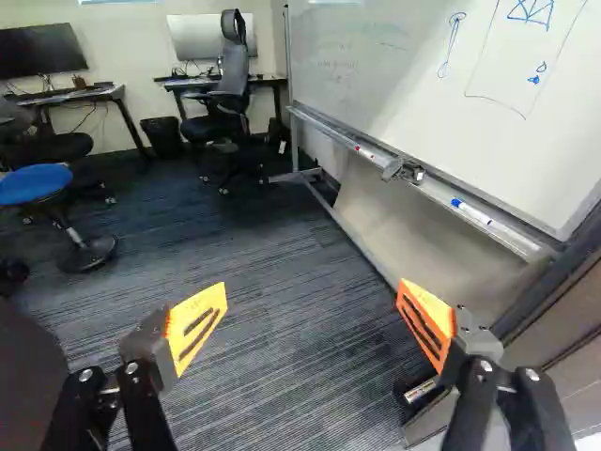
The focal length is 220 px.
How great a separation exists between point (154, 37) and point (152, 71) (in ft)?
1.031

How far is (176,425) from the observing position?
2.589 ft

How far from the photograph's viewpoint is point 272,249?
146.6cm

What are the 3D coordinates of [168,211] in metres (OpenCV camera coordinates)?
(-1.133, -0.185, 1.798)

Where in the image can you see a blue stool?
(36, 184)

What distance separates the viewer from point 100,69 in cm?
215.0

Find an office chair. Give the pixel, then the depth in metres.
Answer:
[230,80], 1.799 metres

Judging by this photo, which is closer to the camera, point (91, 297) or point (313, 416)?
point (313, 416)

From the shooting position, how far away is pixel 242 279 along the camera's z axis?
4.210 feet

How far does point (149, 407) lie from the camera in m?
0.086

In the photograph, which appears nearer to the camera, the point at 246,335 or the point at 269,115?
the point at 246,335

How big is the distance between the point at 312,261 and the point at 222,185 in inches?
47.48

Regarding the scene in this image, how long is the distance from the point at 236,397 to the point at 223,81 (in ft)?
7.244

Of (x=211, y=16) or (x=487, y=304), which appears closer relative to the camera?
(x=487, y=304)

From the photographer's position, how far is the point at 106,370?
91.1cm

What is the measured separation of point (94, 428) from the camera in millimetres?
89

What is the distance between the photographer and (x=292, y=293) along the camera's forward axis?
3.978ft

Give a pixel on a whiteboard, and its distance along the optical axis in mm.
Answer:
[451,93], 615 mm

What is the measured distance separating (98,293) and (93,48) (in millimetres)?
2438

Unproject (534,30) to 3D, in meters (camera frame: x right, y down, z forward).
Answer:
(0.447, -0.405, 0.415)
